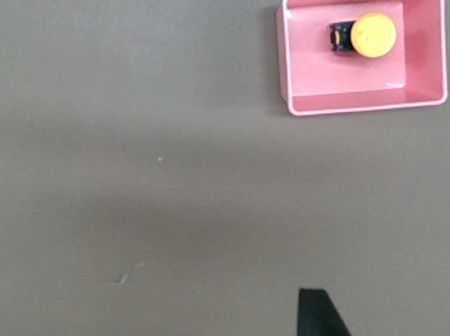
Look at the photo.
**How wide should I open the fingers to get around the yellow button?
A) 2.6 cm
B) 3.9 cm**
B) 3.9 cm

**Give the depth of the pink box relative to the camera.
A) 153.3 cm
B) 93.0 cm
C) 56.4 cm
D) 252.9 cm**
C) 56.4 cm

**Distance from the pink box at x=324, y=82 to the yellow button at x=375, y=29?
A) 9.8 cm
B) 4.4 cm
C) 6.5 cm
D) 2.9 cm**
A) 9.8 cm

